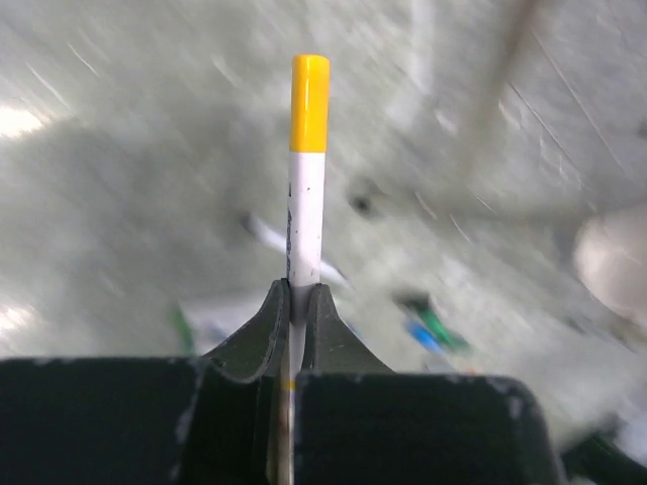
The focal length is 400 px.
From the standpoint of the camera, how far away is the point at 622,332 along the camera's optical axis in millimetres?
431

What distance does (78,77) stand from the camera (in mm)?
183

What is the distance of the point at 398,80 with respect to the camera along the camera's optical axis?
0.28 metres

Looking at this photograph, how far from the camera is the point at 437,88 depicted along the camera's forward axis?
302 millimetres

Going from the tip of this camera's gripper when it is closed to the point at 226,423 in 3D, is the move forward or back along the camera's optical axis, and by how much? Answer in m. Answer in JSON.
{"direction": "back", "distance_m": 0.102}

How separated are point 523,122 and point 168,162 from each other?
319mm

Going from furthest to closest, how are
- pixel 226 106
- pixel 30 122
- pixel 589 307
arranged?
pixel 589 307 > pixel 226 106 > pixel 30 122

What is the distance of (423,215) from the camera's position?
321 millimetres

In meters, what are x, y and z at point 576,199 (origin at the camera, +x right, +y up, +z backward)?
(0.290, 0.052, -0.446)

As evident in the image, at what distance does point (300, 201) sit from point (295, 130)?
22 millimetres

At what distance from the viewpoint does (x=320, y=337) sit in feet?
0.30

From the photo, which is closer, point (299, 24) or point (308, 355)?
point (308, 355)

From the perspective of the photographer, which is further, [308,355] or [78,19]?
[78,19]

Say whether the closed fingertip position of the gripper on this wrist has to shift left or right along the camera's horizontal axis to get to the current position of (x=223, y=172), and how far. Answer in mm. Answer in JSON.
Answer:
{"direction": "left", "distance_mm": 51}

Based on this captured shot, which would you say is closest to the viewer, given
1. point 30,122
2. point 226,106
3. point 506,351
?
point 30,122

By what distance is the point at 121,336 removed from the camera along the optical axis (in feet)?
0.71

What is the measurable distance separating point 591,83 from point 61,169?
49.0cm

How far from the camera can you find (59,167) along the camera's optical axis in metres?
0.19

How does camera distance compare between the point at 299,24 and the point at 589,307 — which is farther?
the point at 589,307

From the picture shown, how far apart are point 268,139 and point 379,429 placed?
0.740 ft

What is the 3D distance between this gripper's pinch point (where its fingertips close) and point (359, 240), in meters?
0.15

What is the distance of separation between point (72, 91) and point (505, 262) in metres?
0.38

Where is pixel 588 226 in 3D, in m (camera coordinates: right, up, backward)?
(0.279, 0.019, -0.409)

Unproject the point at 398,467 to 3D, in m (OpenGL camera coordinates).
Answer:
(0.006, -0.016, -0.029)

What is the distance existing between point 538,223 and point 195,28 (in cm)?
37.1

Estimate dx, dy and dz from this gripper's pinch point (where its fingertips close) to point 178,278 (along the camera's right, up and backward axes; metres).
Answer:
(-0.076, -0.001, -0.077)

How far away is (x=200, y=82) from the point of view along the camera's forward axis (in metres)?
0.21
